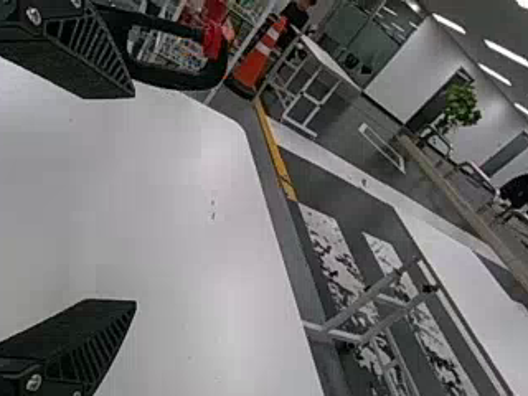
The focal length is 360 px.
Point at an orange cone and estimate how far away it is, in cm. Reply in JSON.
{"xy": [246, 73], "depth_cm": 341.1}
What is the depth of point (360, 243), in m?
2.80
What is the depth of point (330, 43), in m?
6.74
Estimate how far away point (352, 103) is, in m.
7.09
